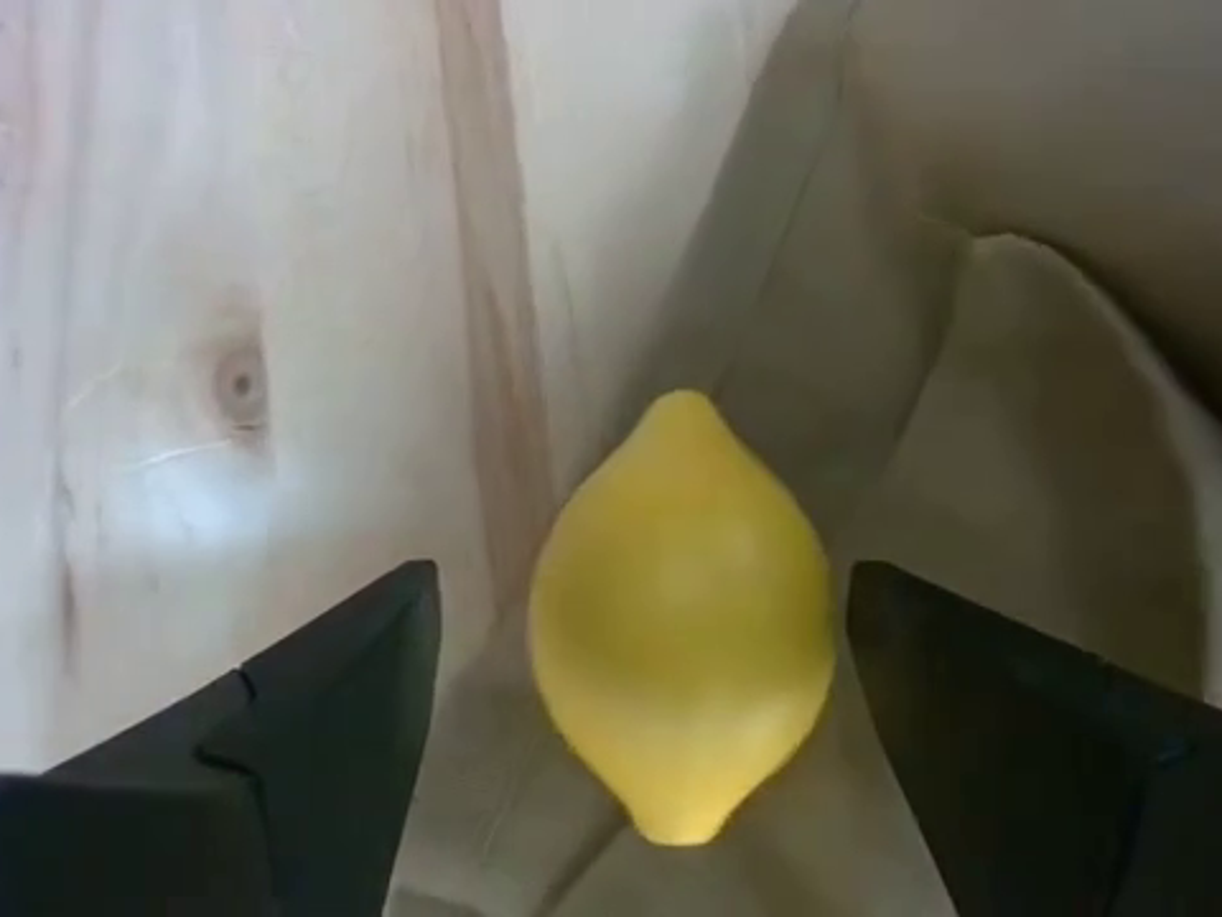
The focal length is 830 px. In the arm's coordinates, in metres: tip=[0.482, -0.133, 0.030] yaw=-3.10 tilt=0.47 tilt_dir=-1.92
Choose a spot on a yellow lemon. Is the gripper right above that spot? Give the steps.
Yellow lemon: at (683, 612)
Where the gripper would land: (668, 592)
Gap right in the image ≈ 0.001 m
Gap up in the image ≈ -0.002 m
Image right, in the arm's axes = (cos(yaw), sin(yaw)) = (cos(-3.10), sin(-3.10)) = (-0.999, -0.042)
Image up, in the arm's axes = (-sin(yaw), cos(yaw)) = (0.042, -0.999)
Move = gap right × image right + gap up × image up = 0.001 × (-0.999, -0.042) + (-0.002) × (0.042, -0.999) = (-0.001, 0.002) m
New position = tip + move = (0.482, -0.133) + (-0.001, 0.002) = (0.481, -0.131) m
Length of the move = √((-0.001)² + 0.002²) = 0.002 m
Lined up (within 0.02 m)? 0.002 < 0.02, so yes
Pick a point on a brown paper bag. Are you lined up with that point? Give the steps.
Brown paper bag: at (1052, 383)
Where the gripper would land: (668, 592)
Gap right in the image ≈ 0.053 m
Gap up in the image ≈ 0.028 m
Image right, in the arm's axes = (cos(yaw), sin(yaw)) = (cos(-3.10), sin(-3.10)) = (-0.999, -0.042)
Image up, in the arm's axes = (-sin(yaw), cos(yaw)) = (0.042, -0.999)
Move = gap right × image right + gap up × image up = 0.053 × (-0.999, -0.042) + 0.028 × (0.042, -0.999) = (-0.052, -0.030) m
New position = tip + move = (0.482, -0.133) + (-0.052, -0.030) = (0.430, -0.163) m
Length of the move = √((-0.052)² + (-0.030)²) = 0.060 m
Lined up (within 0.02 m)? 0.060 ≥ 0.02, so no
